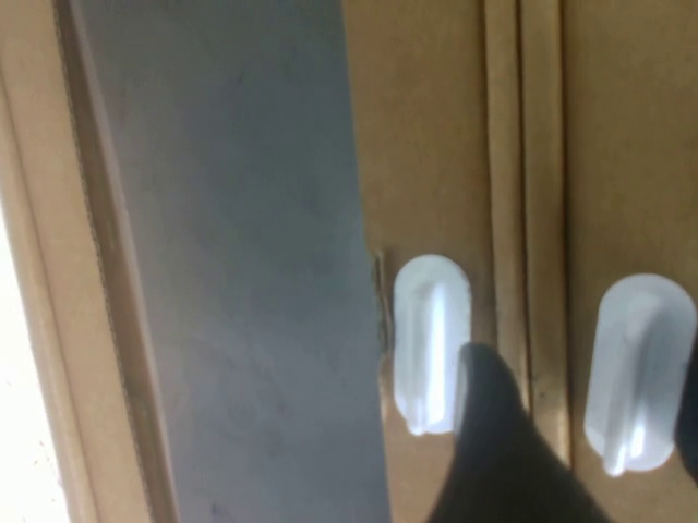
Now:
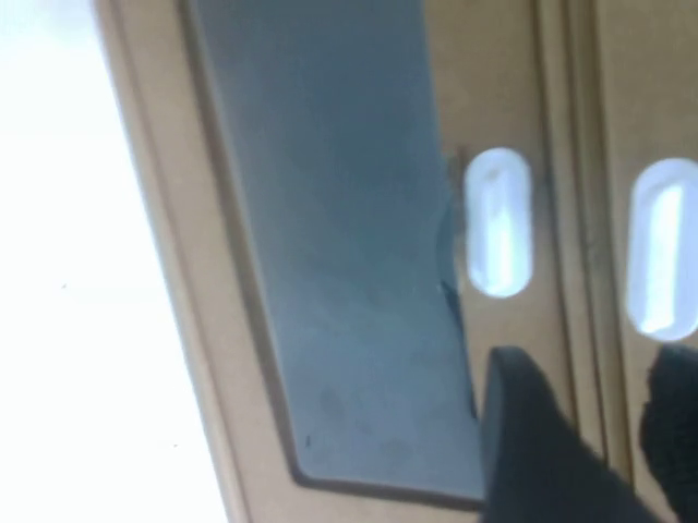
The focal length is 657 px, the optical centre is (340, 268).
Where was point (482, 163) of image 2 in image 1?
[414, 272]
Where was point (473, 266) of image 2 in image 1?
[399, 391]
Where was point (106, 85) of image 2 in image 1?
out of view
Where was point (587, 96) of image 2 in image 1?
[542, 207]
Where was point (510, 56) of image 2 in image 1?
[453, 148]
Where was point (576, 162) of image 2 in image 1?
[526, 284]
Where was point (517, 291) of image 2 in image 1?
[448, 429]
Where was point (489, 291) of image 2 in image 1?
[415, 426]
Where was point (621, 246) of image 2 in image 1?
[575, 392]
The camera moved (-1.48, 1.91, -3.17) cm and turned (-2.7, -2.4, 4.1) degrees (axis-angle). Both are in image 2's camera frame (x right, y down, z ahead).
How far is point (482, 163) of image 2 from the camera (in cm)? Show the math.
Same point in image 1: (414, 272)
Lens distortion: small
With the camera's turn undone = (414, 272) rotated by (2.7, 2.4, -4.1) degrees = (441, 235)
Shift in y = 235 − 163 = 72 px
Pixels from centre = 235 − 268 = -33 px
Depth = (focal length × move down − pixels from centre × move ahead) ÷ shift = (657 × 1.91 − (-33) × (-3.17)) ÷ 72 = (1254.87 − 104.61) ÷ 72 = 1150.26 ÷ 72 = 16.0 cm
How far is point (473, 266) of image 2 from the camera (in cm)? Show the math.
Same point in image 1: (399, 391)
Lens distortion: small
With the camera's turn undone = (399, 391) rotated by (2.7, 2.4, -4.1) degrees = (434, 354)
Shift in y = 354 − 266 = 88 px
Pixels from centre = 354 − 268 = 86 px
Depth = (focal length × move down − pixels from centre × move ahead) ÷ shift = (657 × 1.91 − 86 × (-3.17)) ÷ 88 = (1254.87 − (-272.62)) ÷ 88 = 1527.49 ÷ 88 = 17.4 cm
